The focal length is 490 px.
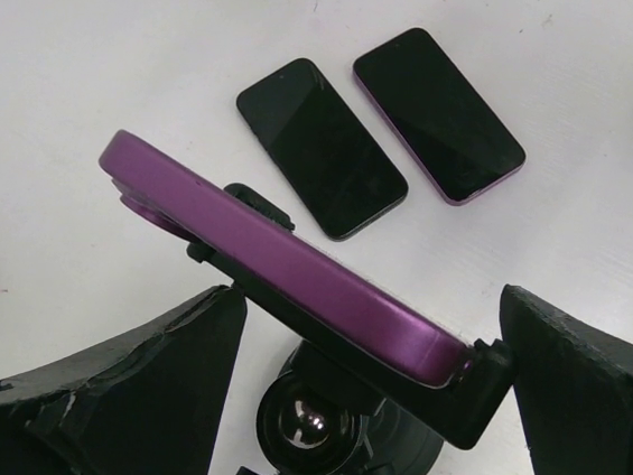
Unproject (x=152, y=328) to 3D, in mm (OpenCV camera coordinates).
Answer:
(-35, 20, 109)

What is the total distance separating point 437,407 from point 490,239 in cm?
25.2

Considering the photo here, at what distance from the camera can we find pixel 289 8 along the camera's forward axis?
0.423m

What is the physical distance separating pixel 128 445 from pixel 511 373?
0.257 ft

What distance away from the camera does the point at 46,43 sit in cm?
44.7

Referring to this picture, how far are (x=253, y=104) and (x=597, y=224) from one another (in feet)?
0.901

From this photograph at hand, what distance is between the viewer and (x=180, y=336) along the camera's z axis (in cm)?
10.9

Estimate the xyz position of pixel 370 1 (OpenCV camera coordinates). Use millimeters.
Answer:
(47, -202, 414)

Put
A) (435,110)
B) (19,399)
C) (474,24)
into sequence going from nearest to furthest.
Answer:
1. (19,399)
2. (435,110)
3. (474,24)

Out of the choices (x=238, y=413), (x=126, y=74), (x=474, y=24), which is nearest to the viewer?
(x=238, y=413)

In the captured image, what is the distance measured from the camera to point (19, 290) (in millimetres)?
377

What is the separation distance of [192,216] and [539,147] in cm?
33.0

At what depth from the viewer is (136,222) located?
381 mm

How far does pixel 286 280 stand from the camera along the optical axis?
0.301ft

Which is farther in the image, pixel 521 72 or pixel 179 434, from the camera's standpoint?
pixel 521 72

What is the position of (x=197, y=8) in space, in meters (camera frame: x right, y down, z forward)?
(-0.102, -0.200, 0.437)

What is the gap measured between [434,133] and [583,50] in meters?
0.148

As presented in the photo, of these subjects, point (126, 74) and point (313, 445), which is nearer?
point (313, 445)

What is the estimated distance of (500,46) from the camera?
382 millimetres

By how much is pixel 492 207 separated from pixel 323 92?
0.159 metres

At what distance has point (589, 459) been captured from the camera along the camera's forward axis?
8.2 centimetres

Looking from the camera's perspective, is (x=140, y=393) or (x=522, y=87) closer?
(x=140, y=393)

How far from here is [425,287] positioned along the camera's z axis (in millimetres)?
333
